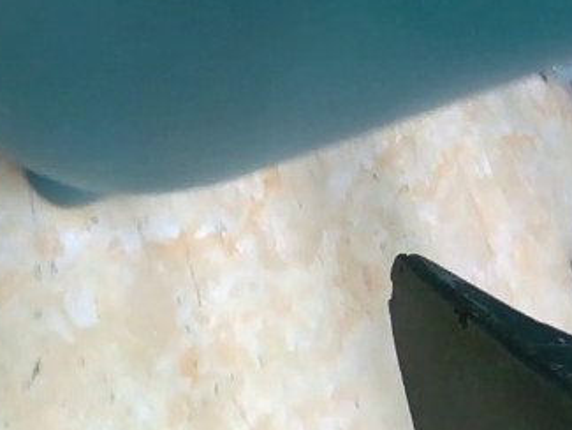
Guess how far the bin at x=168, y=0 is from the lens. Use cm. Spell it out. Seventeen centimetres
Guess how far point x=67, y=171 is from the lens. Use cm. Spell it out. Twenty-three centimetres
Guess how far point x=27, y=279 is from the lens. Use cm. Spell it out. Twenty-seven centimetres
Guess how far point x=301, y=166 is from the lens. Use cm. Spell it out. Forty-one centimetres
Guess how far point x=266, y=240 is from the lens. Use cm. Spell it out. Thirty-seven centimetres
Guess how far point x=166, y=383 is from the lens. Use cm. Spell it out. Thirty centimetres
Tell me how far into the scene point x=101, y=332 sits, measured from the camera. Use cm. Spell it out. Twenty-nine centimetres
